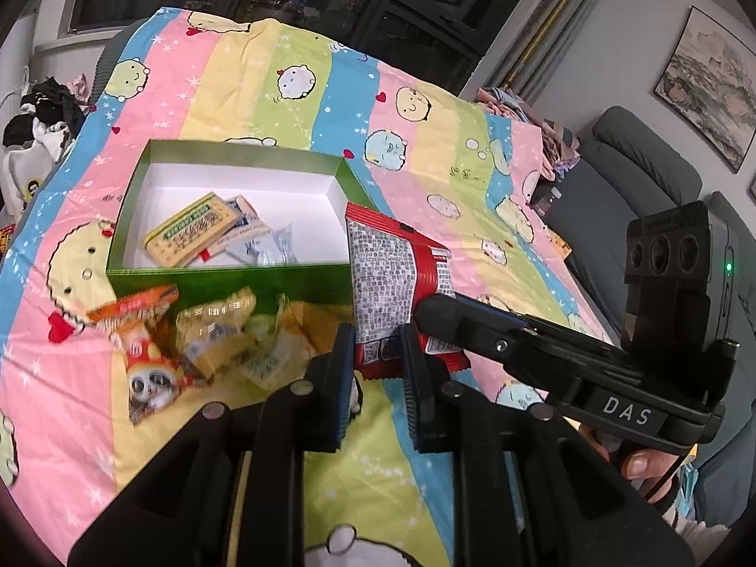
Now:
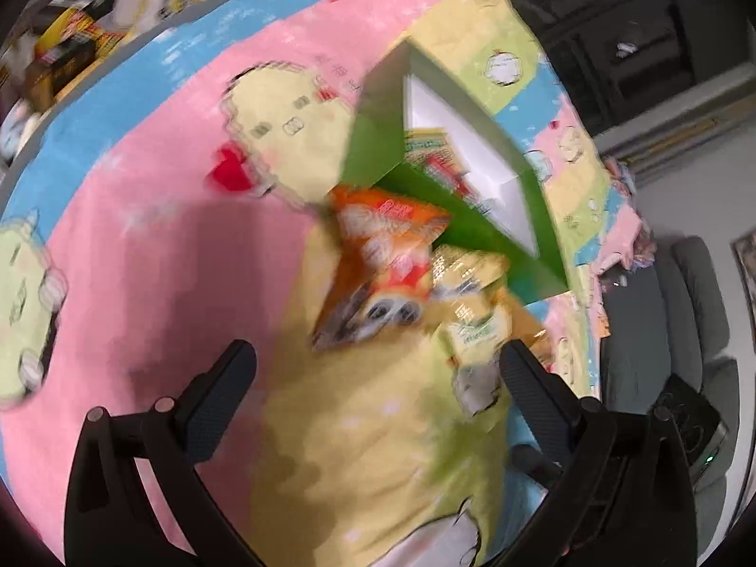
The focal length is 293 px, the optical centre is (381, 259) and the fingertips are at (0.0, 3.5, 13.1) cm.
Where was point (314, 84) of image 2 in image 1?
[100, 228]
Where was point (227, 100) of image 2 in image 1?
[46, 284]
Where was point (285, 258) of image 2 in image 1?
[100, 368]
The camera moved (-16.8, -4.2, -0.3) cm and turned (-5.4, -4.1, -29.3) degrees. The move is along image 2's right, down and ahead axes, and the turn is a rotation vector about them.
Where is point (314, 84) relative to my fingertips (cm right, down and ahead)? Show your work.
Same point in image 1: (100, 228)
Lens distortion: too large to triangulate
Depth ~ 21.3 cm
Right of the camera ~ -5.7 cm
Down from the camera ~ -14.9 cm
From the fingertips = (right, down, depth) - fingertips = (-5.7, -14.9, 21.3) - (0.0, 3.5, 13.1) = (-5.7, -18.4, 8.2) cm
Would the fingertips close on that exact spot? no
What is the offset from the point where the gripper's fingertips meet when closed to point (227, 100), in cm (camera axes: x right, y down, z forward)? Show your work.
Same point in image 1: (46, 284)
Lens distortion: too large to triangulate
Depth ~ 14.7 cm
Right of the camera ~ -9.8 cm
Down from the camera ~ -10.1 cm
From the fingertips = (right, down, depth) - fingertips = (-9.8, -10.1, 14.7) - (0.0, 3.5, 13.1) = (-9.8, -13.6, 1.6) cm
Would the fingertips close on that exact spot? no
